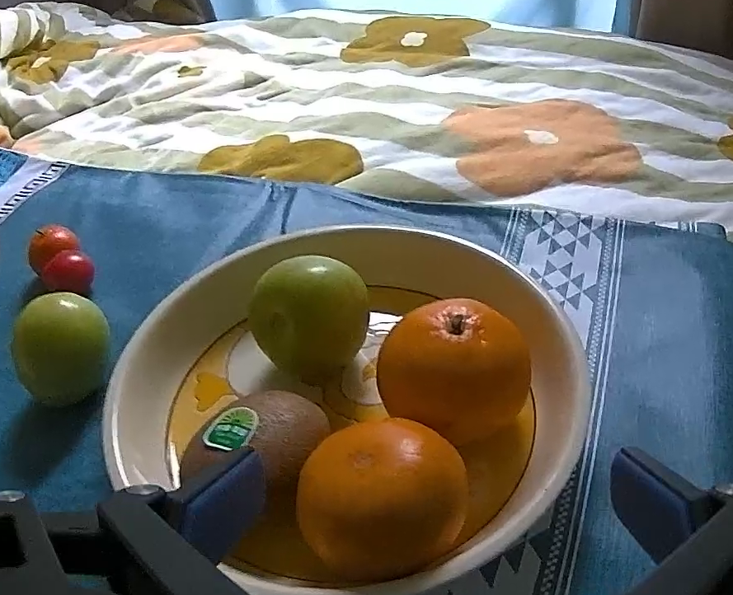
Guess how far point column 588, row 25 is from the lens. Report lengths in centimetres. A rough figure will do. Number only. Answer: 140
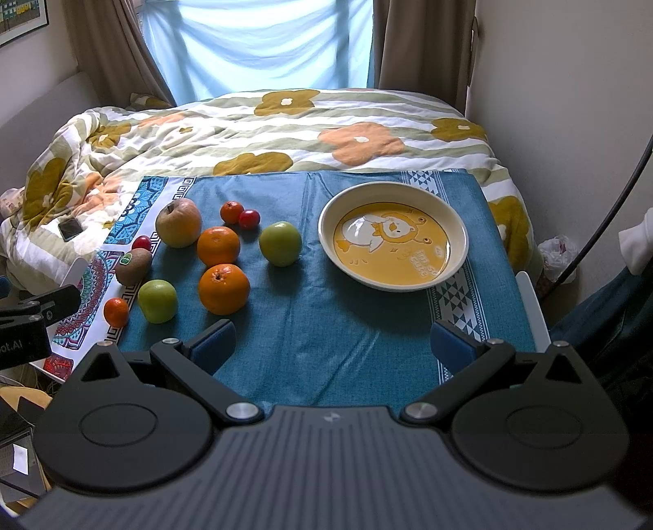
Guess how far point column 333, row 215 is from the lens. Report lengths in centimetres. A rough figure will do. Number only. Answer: 42
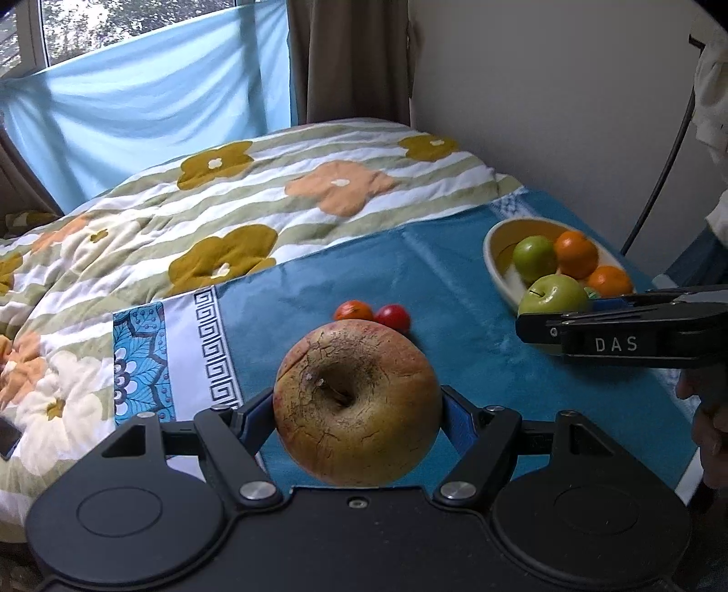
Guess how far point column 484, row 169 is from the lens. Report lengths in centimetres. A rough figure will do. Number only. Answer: 86
